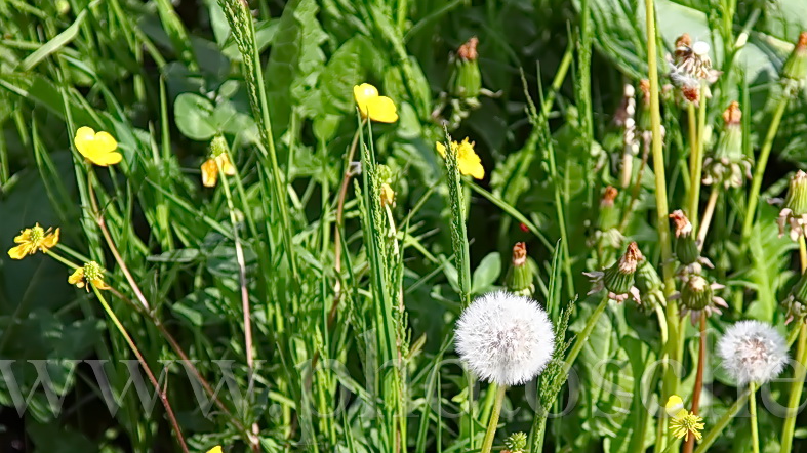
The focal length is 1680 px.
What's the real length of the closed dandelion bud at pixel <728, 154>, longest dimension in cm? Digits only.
4.2

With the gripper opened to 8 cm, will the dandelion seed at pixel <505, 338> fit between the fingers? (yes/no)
Yes.

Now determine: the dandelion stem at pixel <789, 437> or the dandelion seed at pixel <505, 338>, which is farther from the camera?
dandelion stem

